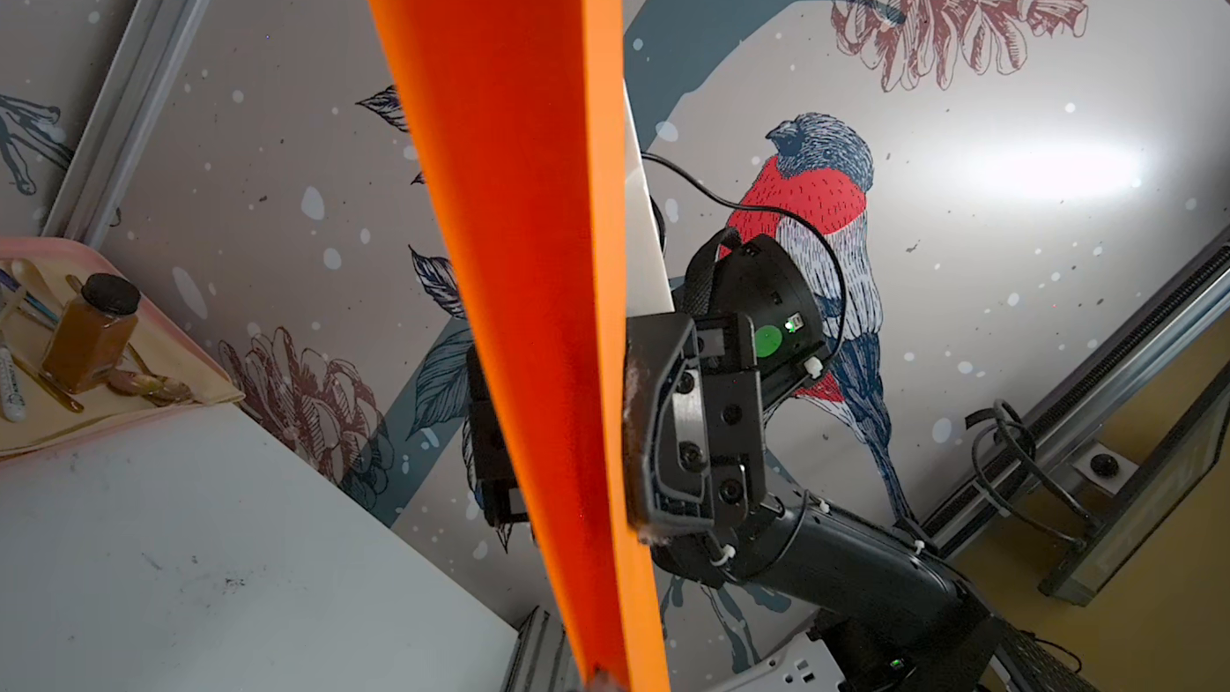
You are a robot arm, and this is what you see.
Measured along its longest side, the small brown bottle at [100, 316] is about 11.7 cm.
